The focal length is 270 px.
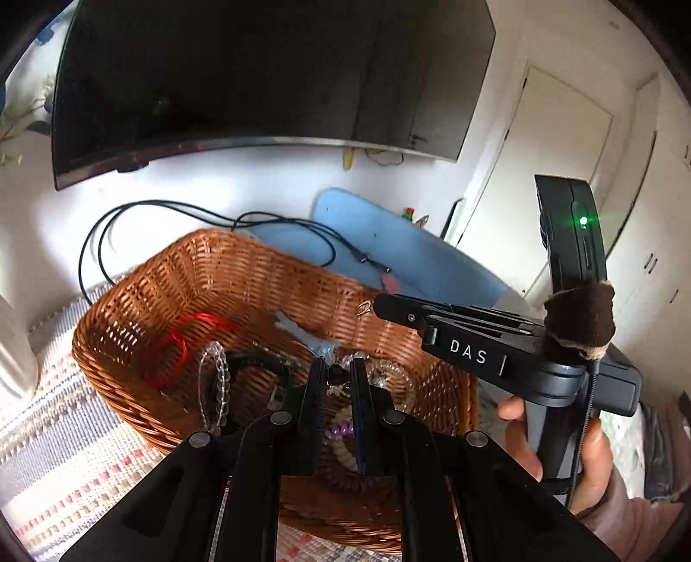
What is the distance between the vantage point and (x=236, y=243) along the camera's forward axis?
0.815 feet

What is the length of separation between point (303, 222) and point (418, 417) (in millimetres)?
357

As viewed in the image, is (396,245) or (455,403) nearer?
(455,403)

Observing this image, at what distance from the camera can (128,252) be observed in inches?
9.70

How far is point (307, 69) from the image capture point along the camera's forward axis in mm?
185

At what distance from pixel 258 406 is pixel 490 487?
0.478 feet

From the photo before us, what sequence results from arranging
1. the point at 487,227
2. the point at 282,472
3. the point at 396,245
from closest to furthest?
the point at 282,472, the point at 396,245, the point at 487,227

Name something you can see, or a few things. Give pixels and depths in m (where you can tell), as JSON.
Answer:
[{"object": "brown wicker basket", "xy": [143, 298], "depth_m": 0.184}, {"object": "ring", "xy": [364, 308]}, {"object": "striped woven mat", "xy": [56, 415]}, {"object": "dark TV screen", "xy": [242, 74]}, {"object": "red cord", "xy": [173, 350]}, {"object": "clear bead bracelet", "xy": [216, 385]}]

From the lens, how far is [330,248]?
1.347 ft

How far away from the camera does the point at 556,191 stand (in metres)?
0.083

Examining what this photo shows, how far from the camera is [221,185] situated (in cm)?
31.4

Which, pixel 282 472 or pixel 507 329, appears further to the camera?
pixel 507 329

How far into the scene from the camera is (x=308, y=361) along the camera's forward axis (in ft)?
0.692

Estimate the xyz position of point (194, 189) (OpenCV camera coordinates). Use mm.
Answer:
(-184, -134, 285)

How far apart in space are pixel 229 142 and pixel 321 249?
9.25 inches

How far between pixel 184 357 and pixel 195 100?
0.640 feet

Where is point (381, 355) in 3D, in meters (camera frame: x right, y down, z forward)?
(0.040, 0.057, 0.248)

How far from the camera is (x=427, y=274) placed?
14.44 inches
